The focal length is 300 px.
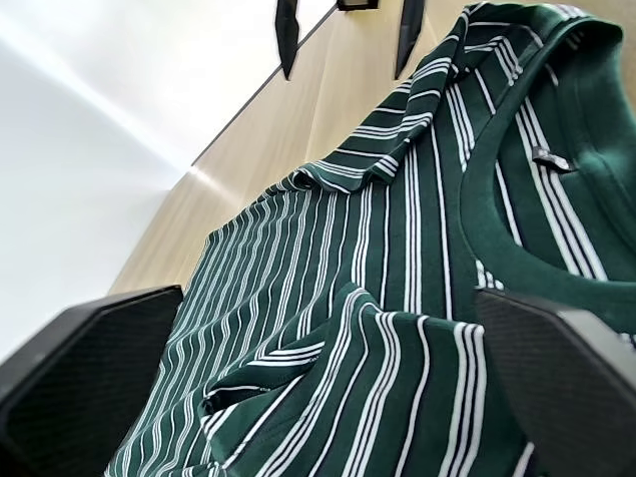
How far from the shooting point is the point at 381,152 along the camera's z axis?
246 mm

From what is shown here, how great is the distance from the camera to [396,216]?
195mm

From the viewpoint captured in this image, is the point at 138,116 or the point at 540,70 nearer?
the point at 540,70

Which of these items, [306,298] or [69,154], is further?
[69,154]

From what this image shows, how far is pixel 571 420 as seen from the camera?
5.1 cm

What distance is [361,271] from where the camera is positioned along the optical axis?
18.8 cm

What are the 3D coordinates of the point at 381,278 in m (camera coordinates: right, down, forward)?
(0.037, 0.023, 0.174)

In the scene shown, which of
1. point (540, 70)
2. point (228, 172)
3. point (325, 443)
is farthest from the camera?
point (228, 172)

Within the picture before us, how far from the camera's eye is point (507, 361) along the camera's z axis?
7.0 centimetres

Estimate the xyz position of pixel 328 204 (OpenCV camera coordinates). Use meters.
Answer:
(0.009, -0.028, 0.260)

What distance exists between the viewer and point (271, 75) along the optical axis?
2.634ft

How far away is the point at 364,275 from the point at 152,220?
830mm

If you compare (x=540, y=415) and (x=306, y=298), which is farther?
(x=306, y=298)

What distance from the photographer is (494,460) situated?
9.2 centimetres

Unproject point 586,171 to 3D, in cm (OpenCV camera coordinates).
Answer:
(11.1, -2.7, 12.5)

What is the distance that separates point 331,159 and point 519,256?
187 millimetres

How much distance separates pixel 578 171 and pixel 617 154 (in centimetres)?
1.3

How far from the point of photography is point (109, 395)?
2.35 inches

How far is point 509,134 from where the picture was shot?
166mm

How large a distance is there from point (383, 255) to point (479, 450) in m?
0.107

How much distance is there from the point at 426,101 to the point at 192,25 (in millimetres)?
727

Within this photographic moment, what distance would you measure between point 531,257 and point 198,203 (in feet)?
1.867

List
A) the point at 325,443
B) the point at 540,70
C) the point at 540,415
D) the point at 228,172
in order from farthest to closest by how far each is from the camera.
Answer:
the point at 228,172, the point at 540,70, the point at 325,443, the point at 540,415
